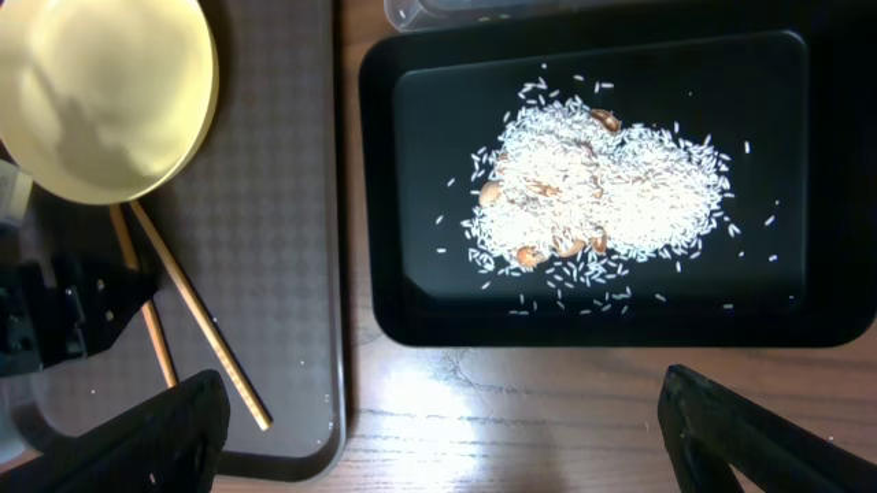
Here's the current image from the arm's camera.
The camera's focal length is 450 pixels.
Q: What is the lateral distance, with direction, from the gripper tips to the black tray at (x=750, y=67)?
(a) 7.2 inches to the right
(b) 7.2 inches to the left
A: (a) 7.2 inches to the right
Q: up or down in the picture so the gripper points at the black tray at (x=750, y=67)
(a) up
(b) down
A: (a) up
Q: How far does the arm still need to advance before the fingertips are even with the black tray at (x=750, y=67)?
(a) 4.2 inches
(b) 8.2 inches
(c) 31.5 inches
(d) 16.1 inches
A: (b) 8.2 inches
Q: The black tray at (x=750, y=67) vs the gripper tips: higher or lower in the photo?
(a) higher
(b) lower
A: (a) higher
